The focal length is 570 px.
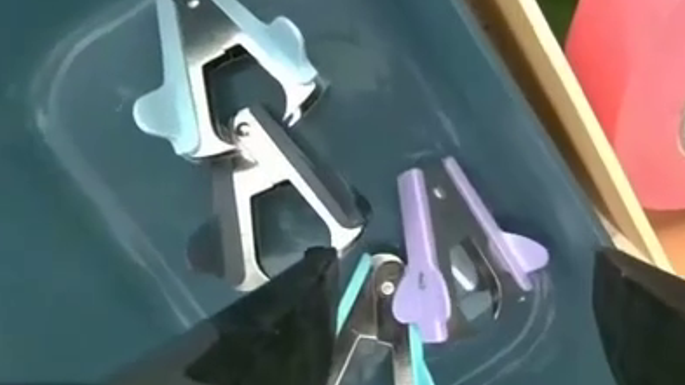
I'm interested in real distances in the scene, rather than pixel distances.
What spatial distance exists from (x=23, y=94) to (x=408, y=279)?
0.427ft

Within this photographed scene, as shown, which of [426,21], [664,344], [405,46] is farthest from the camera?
[405,46]

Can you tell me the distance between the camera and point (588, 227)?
14.3 cm

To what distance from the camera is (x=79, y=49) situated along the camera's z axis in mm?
186

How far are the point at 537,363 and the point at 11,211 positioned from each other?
0.550 ft

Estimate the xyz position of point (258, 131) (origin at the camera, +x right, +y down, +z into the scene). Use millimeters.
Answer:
(-24, -18, 172)

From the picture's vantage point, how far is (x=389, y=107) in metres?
0.184

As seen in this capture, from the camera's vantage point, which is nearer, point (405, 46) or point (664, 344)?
point (664, 344)

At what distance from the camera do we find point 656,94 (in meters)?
0.117

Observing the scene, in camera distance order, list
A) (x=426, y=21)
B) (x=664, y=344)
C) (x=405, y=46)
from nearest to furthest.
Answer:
(x=664, y=344)
(x=426, y=21)
(x=405, y=46)

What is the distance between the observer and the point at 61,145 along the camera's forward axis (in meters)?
0.190

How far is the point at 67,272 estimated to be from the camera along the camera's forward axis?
0.564 feet

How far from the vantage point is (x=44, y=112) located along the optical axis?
18.8 centimetres

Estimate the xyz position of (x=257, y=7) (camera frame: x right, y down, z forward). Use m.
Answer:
(-0.026, -0.058, 0.182)

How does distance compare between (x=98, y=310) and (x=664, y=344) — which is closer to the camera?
(x=664, y=344)

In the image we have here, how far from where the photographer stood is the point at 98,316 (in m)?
0.173

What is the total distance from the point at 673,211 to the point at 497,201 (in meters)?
0.058

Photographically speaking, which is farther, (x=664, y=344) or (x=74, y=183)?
(x=74, y=183)

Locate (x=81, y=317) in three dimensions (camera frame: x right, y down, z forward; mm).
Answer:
(-71, 35, 167)

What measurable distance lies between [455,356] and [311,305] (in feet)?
0.409

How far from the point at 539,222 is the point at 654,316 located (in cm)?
9.8

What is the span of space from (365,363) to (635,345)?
11.9 centimetres

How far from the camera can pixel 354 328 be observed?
0.589 ft
